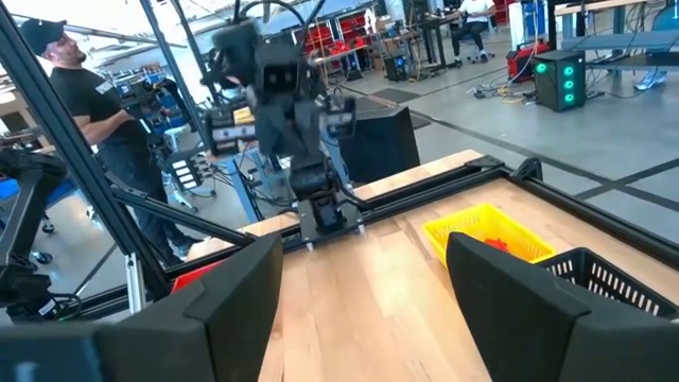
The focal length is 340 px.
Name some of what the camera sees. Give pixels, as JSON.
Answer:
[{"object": "person", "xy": [74, 85]}]

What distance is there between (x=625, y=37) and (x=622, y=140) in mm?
1199

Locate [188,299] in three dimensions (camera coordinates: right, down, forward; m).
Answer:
(-0.028, 0.021, 0.064)

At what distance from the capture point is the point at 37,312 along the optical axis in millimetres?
646

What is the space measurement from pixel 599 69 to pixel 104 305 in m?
4.239

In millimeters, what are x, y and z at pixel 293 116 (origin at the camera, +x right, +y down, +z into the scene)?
(-53, -86, 412)

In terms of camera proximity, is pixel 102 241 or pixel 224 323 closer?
pixel 224 323

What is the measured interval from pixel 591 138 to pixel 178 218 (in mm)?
3002

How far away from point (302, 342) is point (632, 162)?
2.566 m

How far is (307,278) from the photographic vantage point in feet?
1.930

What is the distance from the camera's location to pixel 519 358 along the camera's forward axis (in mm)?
73

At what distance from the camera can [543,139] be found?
2811 millimetres

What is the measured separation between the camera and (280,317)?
519 millimetres

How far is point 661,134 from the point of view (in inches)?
92.87

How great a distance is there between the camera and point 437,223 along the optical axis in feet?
1.725

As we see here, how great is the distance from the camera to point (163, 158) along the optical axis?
1.950m

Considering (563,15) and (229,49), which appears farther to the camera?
(563,15)

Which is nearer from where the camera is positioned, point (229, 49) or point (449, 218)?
point (229, 49)
